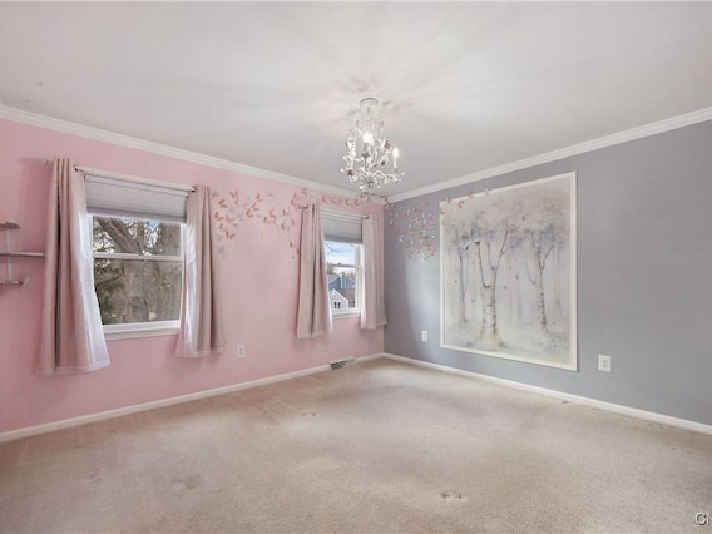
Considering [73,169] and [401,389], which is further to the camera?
[401,389]

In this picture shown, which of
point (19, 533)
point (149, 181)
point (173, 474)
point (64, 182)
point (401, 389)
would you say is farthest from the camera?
point (401, 389)

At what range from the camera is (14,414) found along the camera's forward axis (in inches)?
92.1

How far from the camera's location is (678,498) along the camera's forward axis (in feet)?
5.96

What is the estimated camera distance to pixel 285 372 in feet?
12.5

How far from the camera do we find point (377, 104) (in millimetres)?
2301

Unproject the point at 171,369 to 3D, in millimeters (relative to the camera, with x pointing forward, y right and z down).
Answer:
(3034, -1659, 914)

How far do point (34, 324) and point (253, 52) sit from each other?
2.43 metres

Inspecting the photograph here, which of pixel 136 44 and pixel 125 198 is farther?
pixel 125 198

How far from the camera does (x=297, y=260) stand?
3.97 metres

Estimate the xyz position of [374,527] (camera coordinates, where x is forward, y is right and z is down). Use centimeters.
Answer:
(157, 8, 118)

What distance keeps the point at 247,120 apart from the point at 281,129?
267 mm

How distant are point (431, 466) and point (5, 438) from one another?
2872mm

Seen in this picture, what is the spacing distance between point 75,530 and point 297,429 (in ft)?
4.37

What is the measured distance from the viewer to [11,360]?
233cm

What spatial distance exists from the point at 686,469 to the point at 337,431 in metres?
2.10

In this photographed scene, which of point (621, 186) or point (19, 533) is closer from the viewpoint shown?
point (19, 533)

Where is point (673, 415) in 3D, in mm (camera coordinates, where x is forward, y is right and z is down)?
(2684, 2384, 1118)

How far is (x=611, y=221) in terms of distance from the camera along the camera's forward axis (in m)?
2.99

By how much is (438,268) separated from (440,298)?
367 mm

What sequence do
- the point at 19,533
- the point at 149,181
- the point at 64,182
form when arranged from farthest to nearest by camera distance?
the point at 149,181
the point at 64,182
the point at 19,533

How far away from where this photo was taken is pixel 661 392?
2.74m

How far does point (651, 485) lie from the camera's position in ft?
6.30
